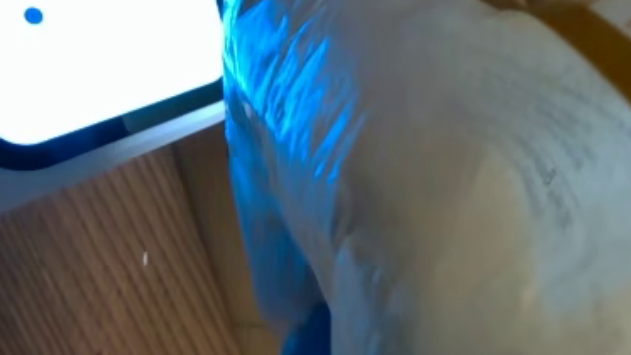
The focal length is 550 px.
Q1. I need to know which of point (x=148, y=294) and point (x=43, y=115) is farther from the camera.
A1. point (x=148, y=294)

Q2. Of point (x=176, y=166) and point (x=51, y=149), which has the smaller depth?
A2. point (x=51, y=149)

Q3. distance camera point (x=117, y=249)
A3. 25.8 centimetres

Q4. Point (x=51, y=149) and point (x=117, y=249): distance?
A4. 11.7 centimetres

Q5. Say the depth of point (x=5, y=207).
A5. 14.6 centimetres

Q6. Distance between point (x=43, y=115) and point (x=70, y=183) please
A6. 1.9 centimetres

